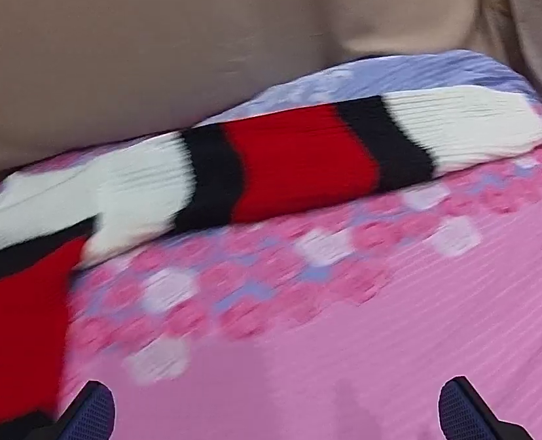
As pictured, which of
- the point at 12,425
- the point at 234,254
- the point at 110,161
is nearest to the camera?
the point at 12,425

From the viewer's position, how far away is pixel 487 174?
27.0 centimetres

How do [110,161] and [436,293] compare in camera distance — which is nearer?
[436,293]

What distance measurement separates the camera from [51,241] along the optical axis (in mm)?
294

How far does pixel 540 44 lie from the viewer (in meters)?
0.36

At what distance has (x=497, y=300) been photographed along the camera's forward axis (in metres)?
0.18

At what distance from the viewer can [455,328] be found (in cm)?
17.8

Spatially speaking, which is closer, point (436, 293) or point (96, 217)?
point (436, 293)

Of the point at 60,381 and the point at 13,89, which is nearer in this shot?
the point at 60,381

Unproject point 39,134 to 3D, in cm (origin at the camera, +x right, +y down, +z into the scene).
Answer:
(-27.7, -11.0, 41.4)

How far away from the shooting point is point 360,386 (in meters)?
0.17

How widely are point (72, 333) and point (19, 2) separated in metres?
0.35

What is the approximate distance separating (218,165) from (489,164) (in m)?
0.22

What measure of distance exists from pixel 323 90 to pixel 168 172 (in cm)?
16.9

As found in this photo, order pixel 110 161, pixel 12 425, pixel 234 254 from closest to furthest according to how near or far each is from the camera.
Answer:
pixel 12 425 → pixel 234 254 → pixel 110 161

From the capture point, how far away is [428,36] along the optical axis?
15.36 inches

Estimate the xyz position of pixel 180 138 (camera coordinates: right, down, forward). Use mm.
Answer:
(-83, -77, 359)

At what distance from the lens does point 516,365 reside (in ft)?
0.50

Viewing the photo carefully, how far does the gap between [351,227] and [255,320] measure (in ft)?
0.29

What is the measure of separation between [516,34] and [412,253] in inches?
14.42

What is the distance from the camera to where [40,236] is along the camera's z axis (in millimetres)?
305

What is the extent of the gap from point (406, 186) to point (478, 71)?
0.578ft

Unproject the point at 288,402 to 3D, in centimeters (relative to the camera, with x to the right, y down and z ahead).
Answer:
(0.8, 8.3, 16.9)
